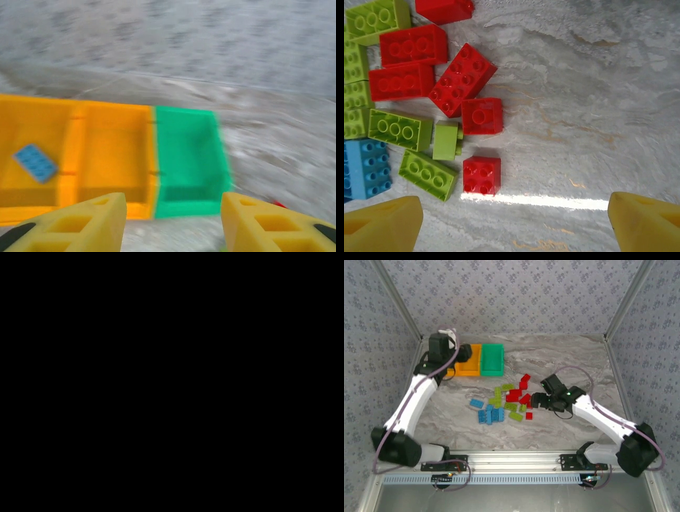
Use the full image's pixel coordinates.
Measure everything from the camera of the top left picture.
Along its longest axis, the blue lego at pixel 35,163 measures 2.7 inches.
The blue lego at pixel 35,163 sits 12.7 inches from the camera.
